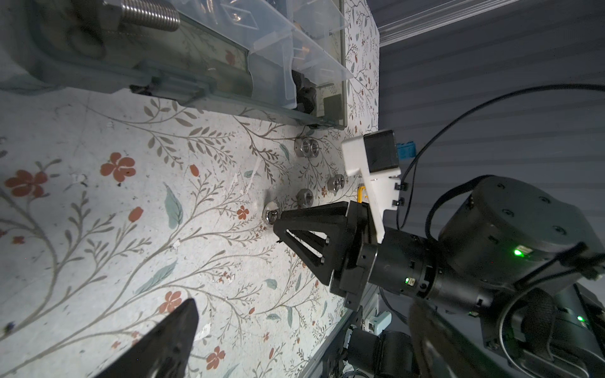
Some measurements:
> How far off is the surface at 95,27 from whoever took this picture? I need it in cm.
around 11.3 cm
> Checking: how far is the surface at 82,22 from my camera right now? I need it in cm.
around 11.5 cm
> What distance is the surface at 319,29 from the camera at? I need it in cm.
around 29.7 cm
